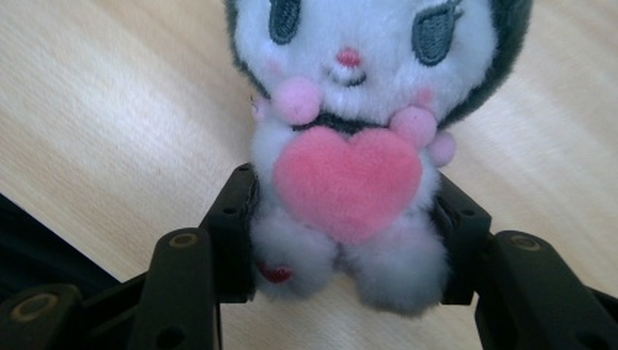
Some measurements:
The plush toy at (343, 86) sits 6.8 centimeters from the camera.
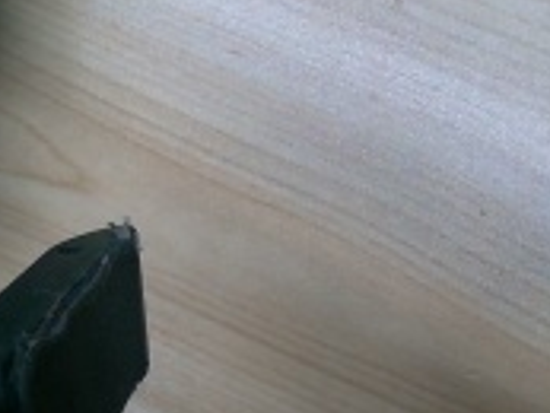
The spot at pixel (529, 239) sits 13.4 centimeters from the camera.
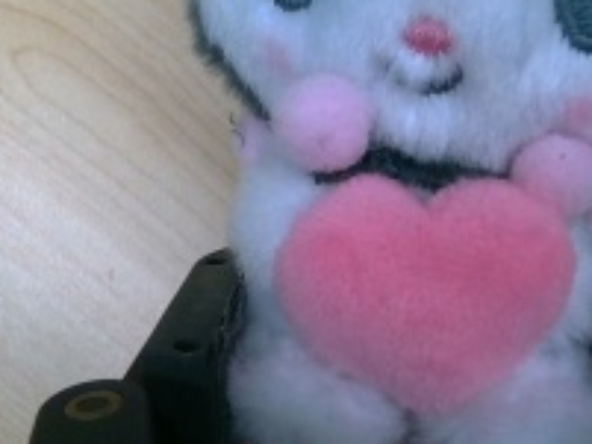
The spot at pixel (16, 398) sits 18.1 centimeters from the camera.
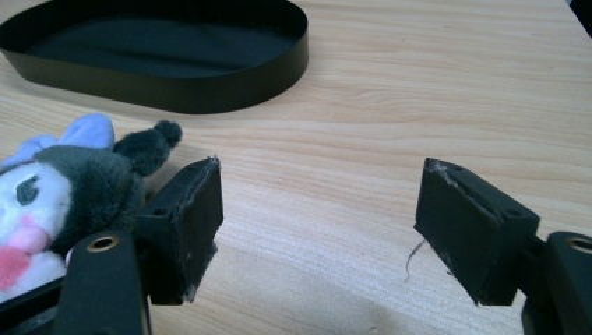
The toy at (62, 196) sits 11.0 centimeters from the camera.
